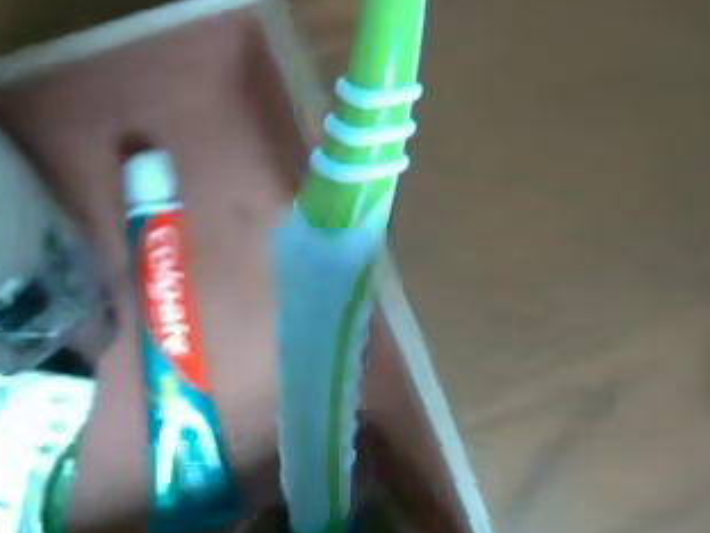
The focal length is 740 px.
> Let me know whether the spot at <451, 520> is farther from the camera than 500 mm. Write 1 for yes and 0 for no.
0
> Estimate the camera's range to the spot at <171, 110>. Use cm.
29.6 cm
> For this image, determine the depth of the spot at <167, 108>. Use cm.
29.4 cm
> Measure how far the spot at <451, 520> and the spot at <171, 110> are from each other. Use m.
0.188 m
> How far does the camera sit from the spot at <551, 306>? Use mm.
328 mm
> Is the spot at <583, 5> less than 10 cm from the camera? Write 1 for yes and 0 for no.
0
